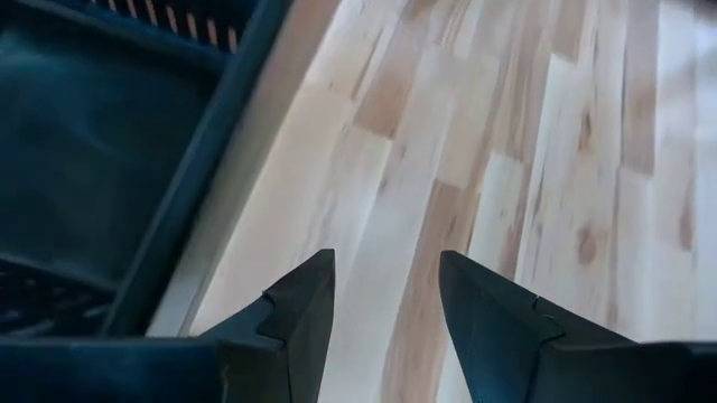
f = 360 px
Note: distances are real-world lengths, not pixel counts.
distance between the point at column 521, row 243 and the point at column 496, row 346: 26.7 centimeters
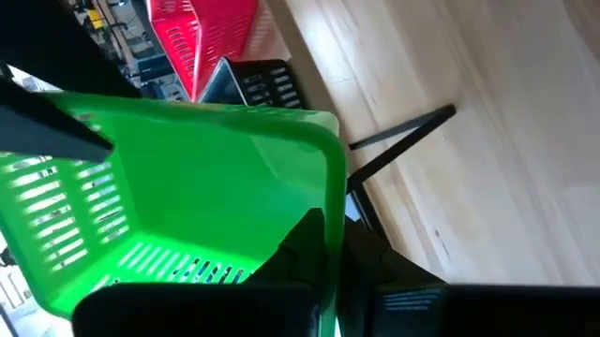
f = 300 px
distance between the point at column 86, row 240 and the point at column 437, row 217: 37.9 centimeters
